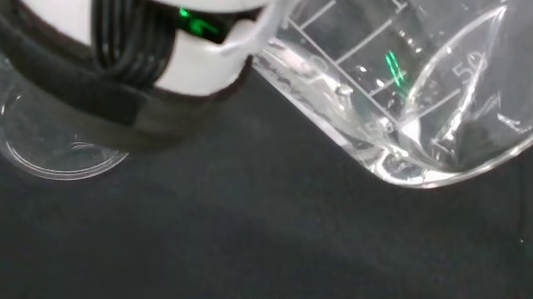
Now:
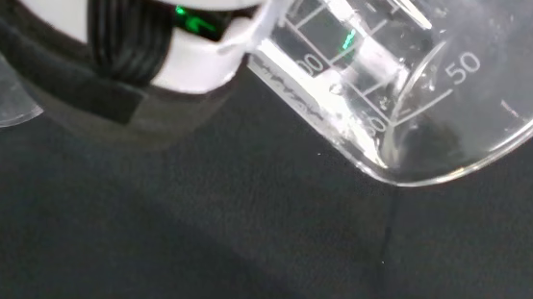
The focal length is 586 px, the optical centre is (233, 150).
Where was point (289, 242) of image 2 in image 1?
[402, 237]
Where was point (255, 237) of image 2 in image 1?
[362, 237]
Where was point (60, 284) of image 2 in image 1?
out of view
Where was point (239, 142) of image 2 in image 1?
[325, 145]
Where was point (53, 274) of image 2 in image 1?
out of view
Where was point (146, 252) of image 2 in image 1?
[247, 268]
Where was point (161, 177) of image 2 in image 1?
[249, 193]
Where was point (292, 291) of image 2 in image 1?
[417, 288]
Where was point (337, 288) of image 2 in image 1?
[471, 278]
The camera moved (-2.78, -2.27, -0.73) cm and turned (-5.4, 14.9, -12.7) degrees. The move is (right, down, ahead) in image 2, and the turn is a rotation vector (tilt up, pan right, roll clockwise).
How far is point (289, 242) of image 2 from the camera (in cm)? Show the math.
Same point in image 1: (402, 237)
Lens distortion: small
Without the rotation = (402, 237) rotated by (5.4, -14.9, 12.7) degrees = (229, 196)
Shift in x = 229 - 289 = -60 px
Pixels from centre = 229 - 233 = -4 px
Depth = (focal length * move right - pixels from centre * move ahead) / shift = (586 * (-2.78) - (-4) * (-0.73)) / (-60) = (-1629.08 - 2.92) / (-60) = -1632 / (-60) = 27.2 cm
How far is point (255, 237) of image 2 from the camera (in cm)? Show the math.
Same point in image 1: (362, 237)
Lens distortion: small
Without the rotation = (362, 237) rotated by (5.4, -14.9, 12.7) degrees = (193, 189)
Shift in x = 193 - 255 = -62 px
Pixels from centre = 193 - 233 = -40 px
Depth = (focal length * move right - pixels from centre * move ahead) / shift = (586 * (-2.78) - (-40) * (-0.73)) / (-62) = (-1629.08 - 29.2) / (-62) = -1658.28 / (-62) = 26.7 cm
